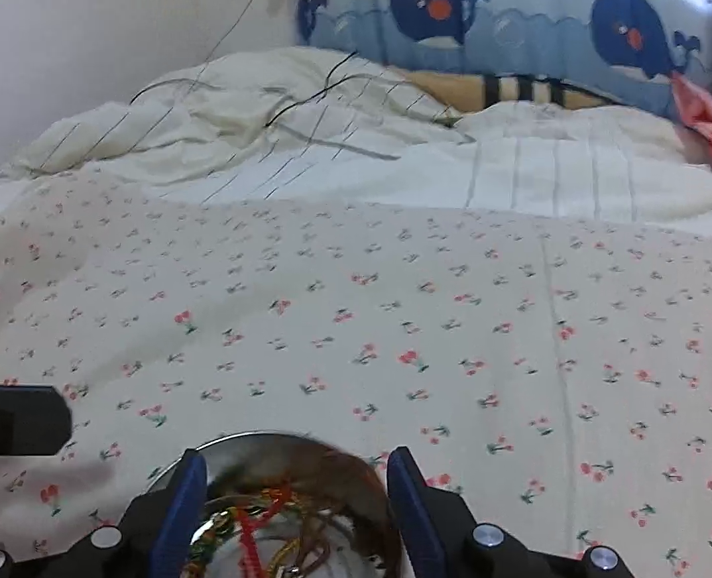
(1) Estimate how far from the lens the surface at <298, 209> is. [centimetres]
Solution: 45.8 centimetres
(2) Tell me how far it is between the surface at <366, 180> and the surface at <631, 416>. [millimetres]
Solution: 408 millimetres
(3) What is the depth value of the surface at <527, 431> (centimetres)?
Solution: 18.7 centimetres
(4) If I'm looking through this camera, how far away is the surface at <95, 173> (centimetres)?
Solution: 48.6 centimetres
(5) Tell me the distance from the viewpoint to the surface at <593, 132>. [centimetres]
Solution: 62.6 centimetres
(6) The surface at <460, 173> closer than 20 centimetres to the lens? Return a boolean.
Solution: false
